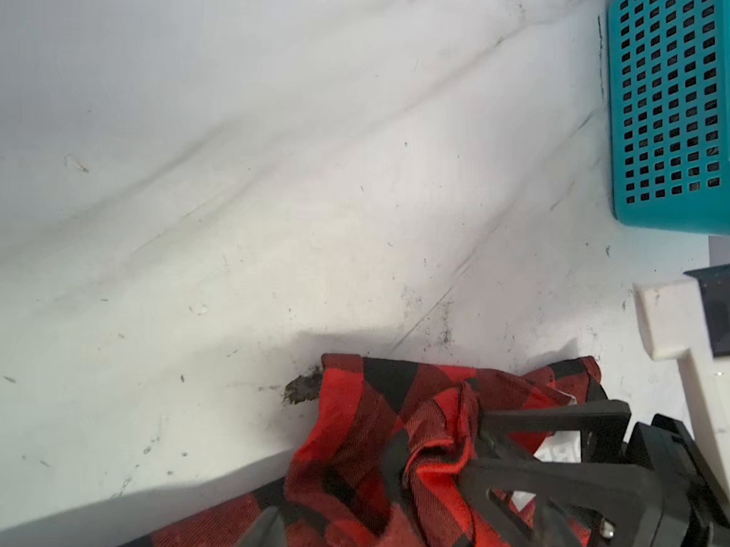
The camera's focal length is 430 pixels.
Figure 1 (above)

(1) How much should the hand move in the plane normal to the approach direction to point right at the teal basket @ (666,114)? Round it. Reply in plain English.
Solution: Move 8 inches right and 2 inches up.
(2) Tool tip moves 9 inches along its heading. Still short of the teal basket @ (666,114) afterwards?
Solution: yes
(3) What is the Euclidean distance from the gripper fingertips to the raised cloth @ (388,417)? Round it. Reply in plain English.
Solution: Around 5 inches, I'd say.
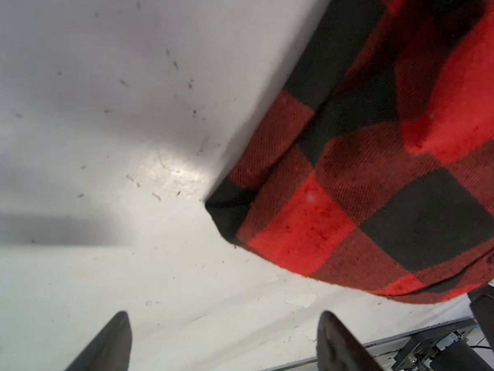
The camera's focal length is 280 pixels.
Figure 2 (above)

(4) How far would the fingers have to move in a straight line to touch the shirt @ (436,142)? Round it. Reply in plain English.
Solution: roughly 3 inches
